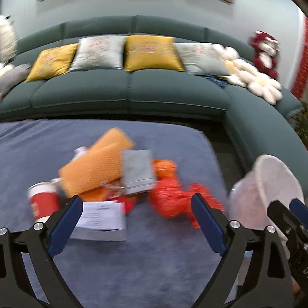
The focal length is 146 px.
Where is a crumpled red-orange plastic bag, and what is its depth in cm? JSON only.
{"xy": [173, 199], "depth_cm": 24.9}
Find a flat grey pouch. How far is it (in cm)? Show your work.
Position in the image: (138, 171)
Endpoints: (133, 149), (141, 192)
Apparent size = √((141 − 133)² + (192 − 149)²) = 44 px
True size ≈ 9.6 cm
Distance from the camera = focal length × true size ÷ apparent size = 146 × 9.6 ÷ 44 = 31.9 cm
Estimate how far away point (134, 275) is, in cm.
19.6
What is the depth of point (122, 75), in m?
0.91
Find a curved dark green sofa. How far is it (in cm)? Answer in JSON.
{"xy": [130, 90], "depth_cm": 82.8}
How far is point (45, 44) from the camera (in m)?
1.00
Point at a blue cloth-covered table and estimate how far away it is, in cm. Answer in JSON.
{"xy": [135, 261], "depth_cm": 21.6}
